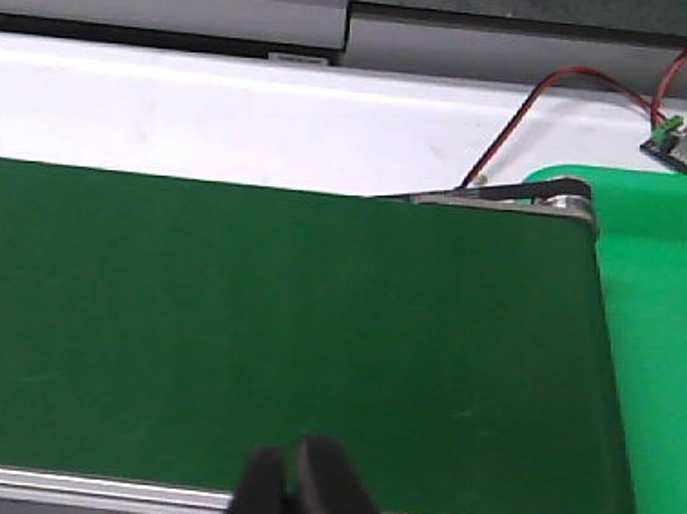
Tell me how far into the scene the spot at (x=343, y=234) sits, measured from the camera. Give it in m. ~0.375 m
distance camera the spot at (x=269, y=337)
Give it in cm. ~33.7 cm
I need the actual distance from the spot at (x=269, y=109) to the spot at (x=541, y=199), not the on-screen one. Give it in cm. ~19.3 cm
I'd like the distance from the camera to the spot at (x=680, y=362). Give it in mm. ~423 mm
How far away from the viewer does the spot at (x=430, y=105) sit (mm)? ~540 mm
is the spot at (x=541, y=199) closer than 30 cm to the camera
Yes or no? No
